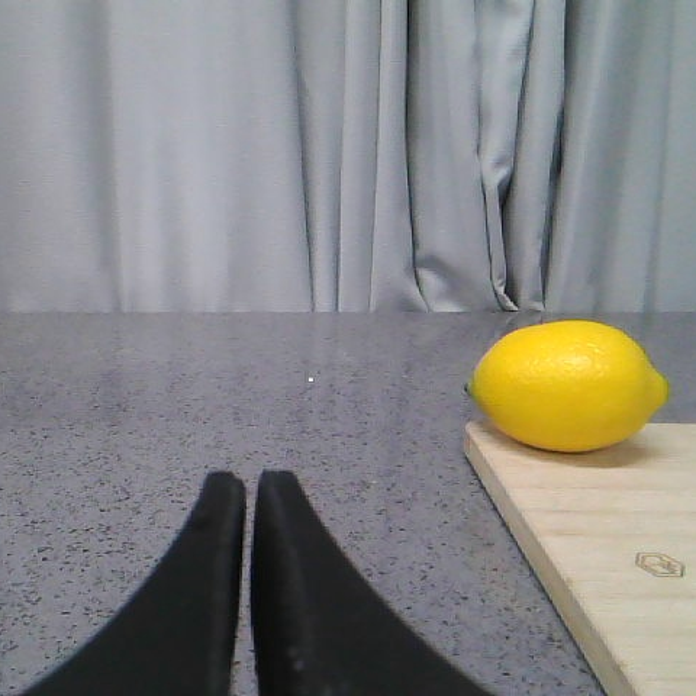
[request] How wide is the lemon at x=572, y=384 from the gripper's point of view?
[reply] 74 millimetres
